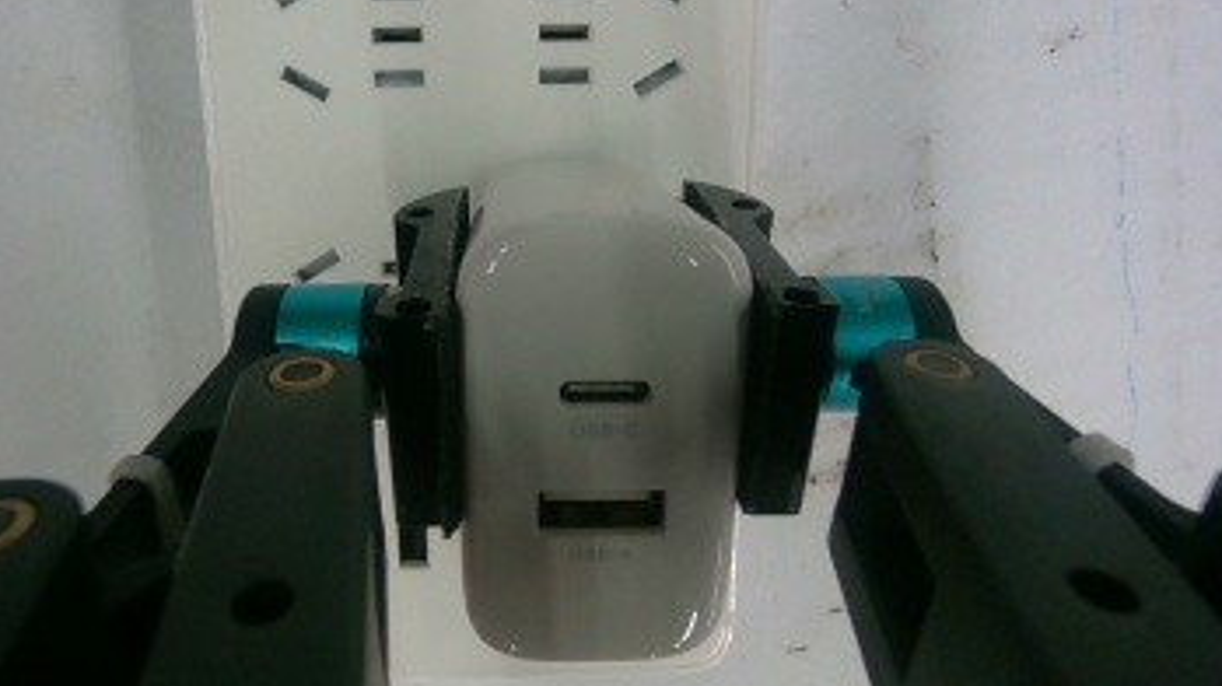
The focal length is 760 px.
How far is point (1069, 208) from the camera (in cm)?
15.1
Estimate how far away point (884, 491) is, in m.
0.072
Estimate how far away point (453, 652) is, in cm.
13.6
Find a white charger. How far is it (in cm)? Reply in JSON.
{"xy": [603, 281], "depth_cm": 8.0}
